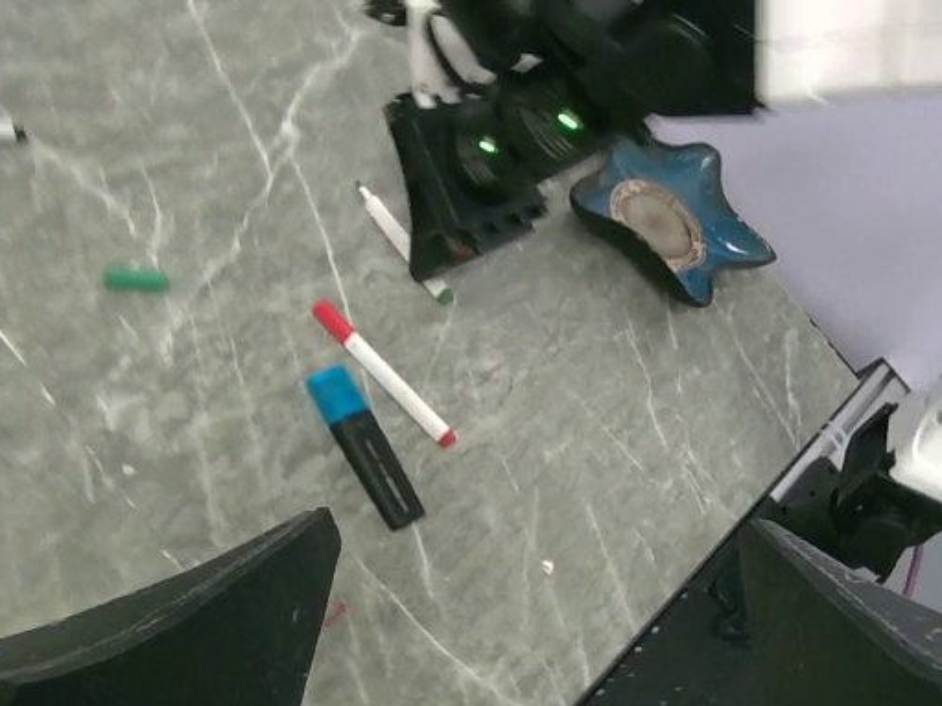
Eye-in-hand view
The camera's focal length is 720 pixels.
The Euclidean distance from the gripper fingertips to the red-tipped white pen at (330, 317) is 35.5 cm.
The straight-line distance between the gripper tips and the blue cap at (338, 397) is 31.2 cm.
